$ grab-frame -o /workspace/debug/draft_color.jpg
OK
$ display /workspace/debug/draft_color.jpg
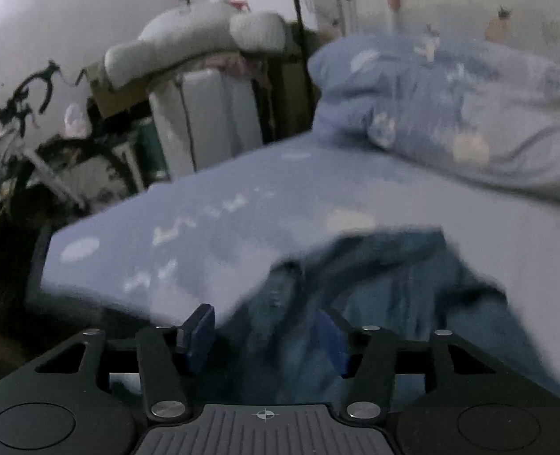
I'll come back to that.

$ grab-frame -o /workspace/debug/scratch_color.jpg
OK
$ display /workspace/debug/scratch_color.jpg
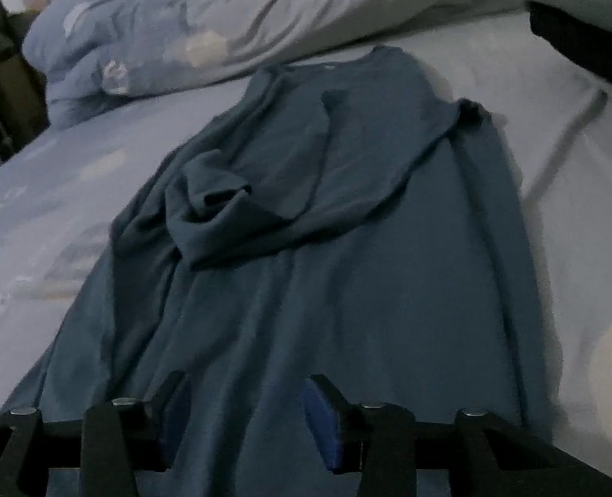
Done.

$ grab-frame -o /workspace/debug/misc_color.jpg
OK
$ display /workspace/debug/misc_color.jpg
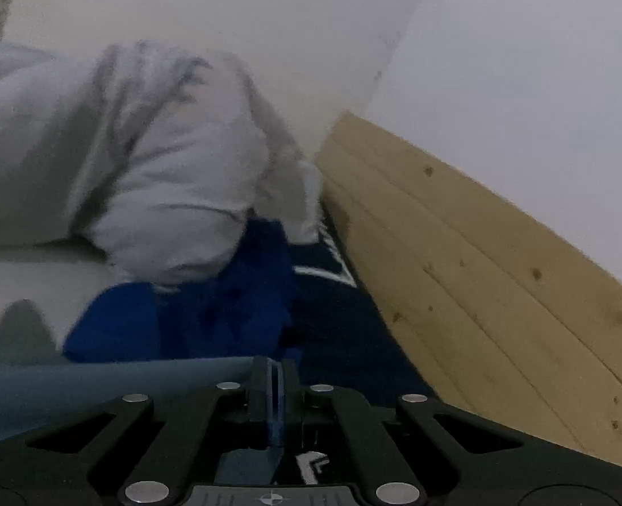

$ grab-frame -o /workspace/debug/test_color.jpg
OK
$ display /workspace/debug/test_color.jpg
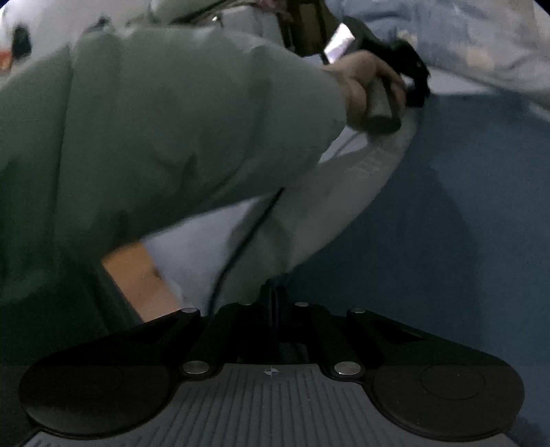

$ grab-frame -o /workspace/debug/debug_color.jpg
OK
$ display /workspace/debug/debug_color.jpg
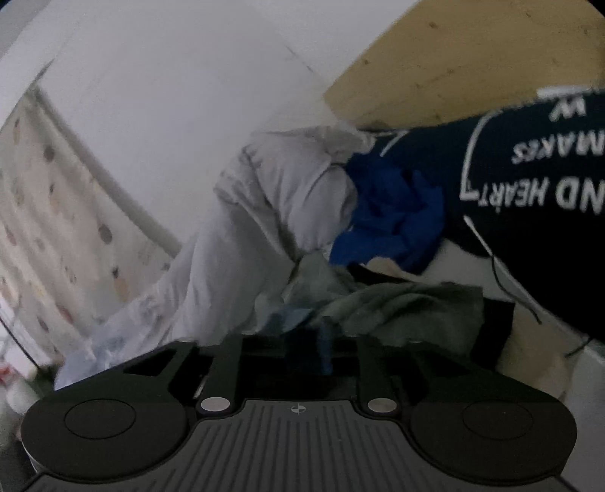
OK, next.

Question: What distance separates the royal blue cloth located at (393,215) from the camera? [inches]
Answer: 21.6 inches

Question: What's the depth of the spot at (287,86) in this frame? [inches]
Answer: 42.5 inches

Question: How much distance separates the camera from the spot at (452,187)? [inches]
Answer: 16.6 inches

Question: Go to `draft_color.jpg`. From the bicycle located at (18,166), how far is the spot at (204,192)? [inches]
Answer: 40.5 inches

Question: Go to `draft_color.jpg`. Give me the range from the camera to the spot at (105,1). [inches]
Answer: 54.9 inches

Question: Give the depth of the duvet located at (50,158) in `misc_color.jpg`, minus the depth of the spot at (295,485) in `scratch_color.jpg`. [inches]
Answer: 12.4 inches

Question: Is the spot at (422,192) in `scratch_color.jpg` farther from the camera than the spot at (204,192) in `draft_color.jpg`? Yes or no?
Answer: No

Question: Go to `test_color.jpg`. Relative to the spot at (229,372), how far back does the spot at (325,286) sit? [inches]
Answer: 4.9 inches

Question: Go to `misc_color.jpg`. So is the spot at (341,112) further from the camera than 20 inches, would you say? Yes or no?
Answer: Yes

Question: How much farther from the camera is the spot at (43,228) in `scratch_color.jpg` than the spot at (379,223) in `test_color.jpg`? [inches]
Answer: 11.5 inches

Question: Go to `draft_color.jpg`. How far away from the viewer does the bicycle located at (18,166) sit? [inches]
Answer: 42.5 inches

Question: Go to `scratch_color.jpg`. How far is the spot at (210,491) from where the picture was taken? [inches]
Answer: 6.7 inches

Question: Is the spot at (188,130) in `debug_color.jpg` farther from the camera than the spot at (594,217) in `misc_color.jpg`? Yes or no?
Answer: Yes

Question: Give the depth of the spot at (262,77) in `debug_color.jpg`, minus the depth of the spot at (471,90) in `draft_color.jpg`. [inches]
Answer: 18.2 inches

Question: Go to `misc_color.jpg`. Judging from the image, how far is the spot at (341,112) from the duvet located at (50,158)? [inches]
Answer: 32.4 inches

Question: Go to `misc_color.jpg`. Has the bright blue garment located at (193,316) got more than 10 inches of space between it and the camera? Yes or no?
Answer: Yes

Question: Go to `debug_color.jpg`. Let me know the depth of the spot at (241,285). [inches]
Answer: 26.2 inches

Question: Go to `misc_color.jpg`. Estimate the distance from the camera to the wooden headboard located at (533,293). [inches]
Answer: 20.6 inches

